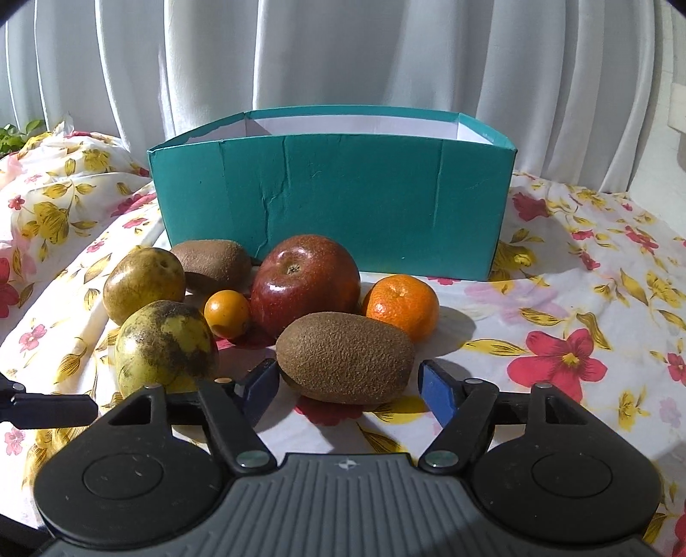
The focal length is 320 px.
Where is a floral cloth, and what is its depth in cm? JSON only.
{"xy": [579, 300], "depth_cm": 22.1}
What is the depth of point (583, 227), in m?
0.33
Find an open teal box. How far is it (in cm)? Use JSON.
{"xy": [335, 202], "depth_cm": 21.8}
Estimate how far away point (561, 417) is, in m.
0.07
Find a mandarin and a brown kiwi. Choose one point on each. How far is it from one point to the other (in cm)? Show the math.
Mandarin: pixel (401, 304), depth ≈ 17.6 cm
Brown kiwi: pixel (345, 358), depth ≈ 13.6 cm
Difference in the image plane ≈ 3.7 cm
Depth difference = 17.6 − 13.6 = 4.0 cm
Distance = √(difference in the image plane² + depth difference²) = √(3.7² + 4.0²) = 5.4 cm
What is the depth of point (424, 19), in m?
0.33
